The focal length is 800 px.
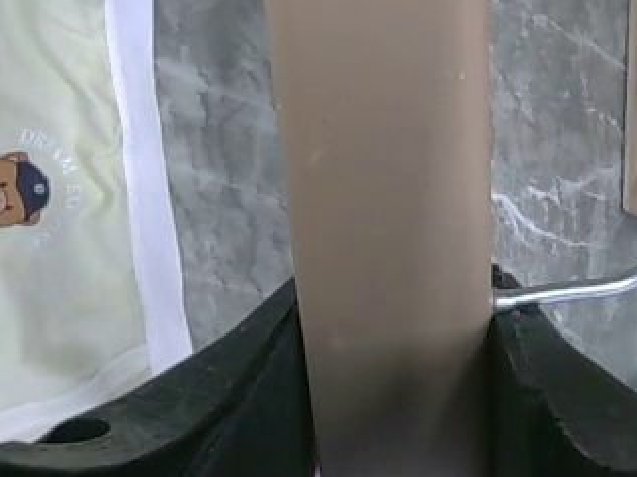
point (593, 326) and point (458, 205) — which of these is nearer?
point (458, 205)

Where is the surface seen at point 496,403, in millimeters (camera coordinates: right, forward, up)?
(26, 116, -24)

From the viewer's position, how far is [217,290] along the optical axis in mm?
291

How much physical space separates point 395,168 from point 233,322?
20.5 cm

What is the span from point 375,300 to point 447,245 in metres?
0.012

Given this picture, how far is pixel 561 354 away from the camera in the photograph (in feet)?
0.322

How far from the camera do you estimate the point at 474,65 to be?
97mm

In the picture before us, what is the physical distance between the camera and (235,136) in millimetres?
277

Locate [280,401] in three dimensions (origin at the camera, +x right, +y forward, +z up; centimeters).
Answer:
(-0.5, 10.6, -2.1)

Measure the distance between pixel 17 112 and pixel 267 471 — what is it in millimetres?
172

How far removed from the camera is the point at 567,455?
0.217 feet

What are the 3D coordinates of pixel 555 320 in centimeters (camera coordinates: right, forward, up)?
(11.4, 37.5, -4.0)

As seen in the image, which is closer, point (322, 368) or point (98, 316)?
point (322, 368)

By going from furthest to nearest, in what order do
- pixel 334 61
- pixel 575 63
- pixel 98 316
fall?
pixel 575 63 → pixel 98 316 → pixel 334 61

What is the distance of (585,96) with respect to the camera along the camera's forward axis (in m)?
0.343

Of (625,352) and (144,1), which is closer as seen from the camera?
(144,1)

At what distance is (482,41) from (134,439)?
0.198 feet

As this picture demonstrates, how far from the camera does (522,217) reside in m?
0.346

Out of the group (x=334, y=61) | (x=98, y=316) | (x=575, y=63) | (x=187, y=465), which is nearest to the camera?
(x=187, y=465)

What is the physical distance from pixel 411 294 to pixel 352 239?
1.1 centimetres

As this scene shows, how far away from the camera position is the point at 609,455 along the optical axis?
6.4 cm

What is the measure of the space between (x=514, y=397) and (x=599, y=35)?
11.17 inches

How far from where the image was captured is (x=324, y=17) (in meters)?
0.093
